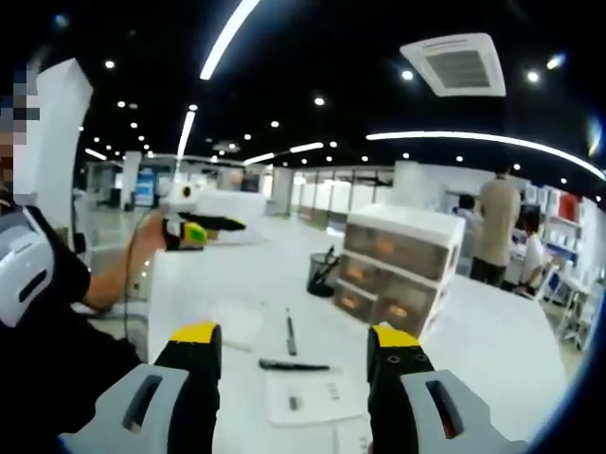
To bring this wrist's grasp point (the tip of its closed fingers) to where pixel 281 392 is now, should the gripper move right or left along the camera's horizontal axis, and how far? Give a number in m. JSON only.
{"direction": "left", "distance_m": 0.031}

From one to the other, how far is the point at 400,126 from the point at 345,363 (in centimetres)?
399.2

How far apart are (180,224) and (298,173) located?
15.949 feet

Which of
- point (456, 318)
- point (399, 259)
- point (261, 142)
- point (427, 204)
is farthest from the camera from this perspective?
point (261, 142)

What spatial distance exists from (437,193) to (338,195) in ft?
8.432

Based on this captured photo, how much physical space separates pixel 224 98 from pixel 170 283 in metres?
3.617

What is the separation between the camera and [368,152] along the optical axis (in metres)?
4.716

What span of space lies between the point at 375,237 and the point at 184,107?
4.315 metres

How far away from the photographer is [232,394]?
0.591ft

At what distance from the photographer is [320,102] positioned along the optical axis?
9.365ft

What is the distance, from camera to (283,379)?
0.696 feet

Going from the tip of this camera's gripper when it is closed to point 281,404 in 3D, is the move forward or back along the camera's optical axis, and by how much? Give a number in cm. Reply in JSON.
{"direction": "forward", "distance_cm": 4.4}

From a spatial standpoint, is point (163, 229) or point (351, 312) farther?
point (351, 312)

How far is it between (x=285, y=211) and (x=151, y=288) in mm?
4710

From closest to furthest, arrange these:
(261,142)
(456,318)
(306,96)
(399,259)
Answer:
(399,259)
(456,318)
(306,96)
(261,142)

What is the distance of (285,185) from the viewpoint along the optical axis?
494.6 centimetres

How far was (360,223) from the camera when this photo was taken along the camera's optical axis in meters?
0.378

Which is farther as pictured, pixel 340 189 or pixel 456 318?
pixel 340 189

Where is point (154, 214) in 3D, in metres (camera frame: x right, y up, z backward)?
(-0.292, 0.041, -0.335)

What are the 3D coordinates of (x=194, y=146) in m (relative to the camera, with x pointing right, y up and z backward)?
(-2.832, 2.433, -4.624)

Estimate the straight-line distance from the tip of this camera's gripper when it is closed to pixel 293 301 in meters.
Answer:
0.341

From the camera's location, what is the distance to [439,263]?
0.825ft

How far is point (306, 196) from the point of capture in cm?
498.3

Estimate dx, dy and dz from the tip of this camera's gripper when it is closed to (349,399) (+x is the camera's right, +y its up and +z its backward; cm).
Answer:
(5.4, -15.3, -5.5)

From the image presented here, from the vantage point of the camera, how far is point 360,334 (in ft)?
1.115

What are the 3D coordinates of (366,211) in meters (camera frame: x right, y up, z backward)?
(0.140, 0.047, -0.389)

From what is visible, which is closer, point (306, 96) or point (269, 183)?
point (306, 96)
